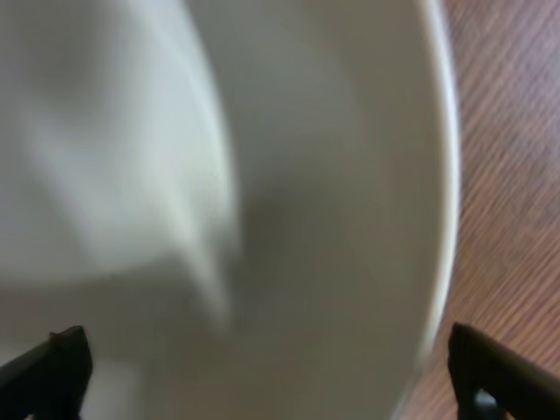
I want to know how far point [312, 200] is from the camera.
Answer: Approx. 98 mm.
What's the distance from my viewpoint to point [292, 303]?
Answer: Approx. 107 mm.
Tell me the distance between the camera and point [83, 224].
Answer: Approx. 107 mm.
Need depth of point [334, 57] from the camera.
Answer: Approx. 88 mm.
In this image, is point [72, 142] over 50 mm away from the camera?
Answer: Yes.
